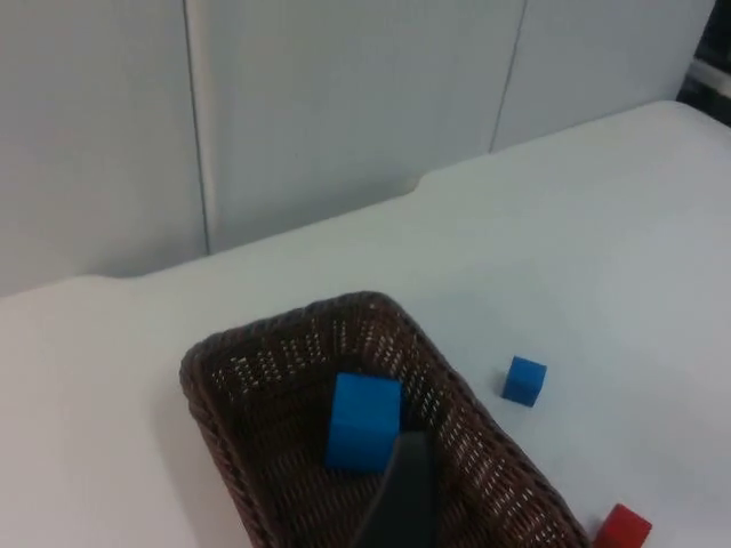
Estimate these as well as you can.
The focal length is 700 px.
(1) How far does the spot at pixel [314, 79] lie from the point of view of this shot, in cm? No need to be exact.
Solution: 70 cm.
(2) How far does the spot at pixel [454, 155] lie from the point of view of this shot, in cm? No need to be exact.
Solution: 91 cm.
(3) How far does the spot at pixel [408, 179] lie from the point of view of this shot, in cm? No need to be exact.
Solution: 89 cm.
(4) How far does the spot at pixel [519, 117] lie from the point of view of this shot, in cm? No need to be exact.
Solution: 93 cm.
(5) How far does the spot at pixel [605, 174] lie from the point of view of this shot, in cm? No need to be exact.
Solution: 93 cm.
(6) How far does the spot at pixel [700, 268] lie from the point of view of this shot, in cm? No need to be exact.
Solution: 79 cm.
